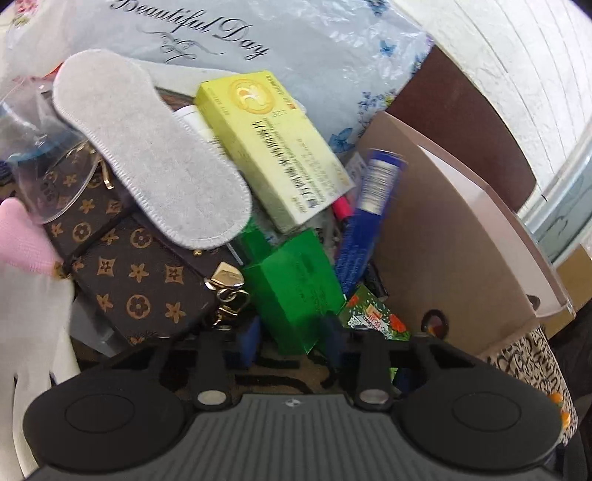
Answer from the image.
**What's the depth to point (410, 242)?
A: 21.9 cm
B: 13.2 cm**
A: 21.9 cm

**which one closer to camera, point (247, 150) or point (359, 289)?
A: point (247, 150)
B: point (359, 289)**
A: point (247, 150)

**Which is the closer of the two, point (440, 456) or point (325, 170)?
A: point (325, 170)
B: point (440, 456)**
B: point (440, 456)

